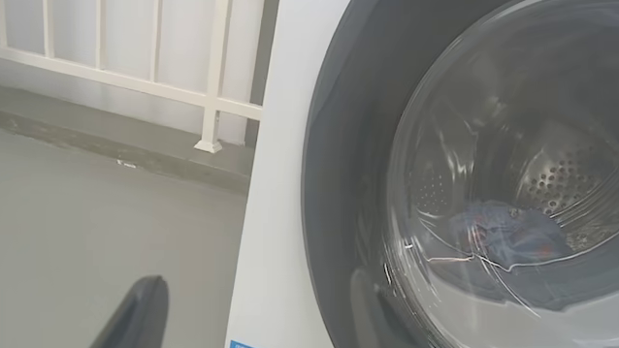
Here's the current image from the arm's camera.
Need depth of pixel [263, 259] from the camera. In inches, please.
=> about 22.7 in
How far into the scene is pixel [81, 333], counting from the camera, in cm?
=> about 75.3 cm
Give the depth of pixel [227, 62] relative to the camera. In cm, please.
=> about 139.0 cm
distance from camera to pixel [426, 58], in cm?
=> about 47.3 cm
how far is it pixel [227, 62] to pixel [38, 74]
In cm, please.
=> about 69.4 cm
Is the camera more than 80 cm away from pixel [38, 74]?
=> yes
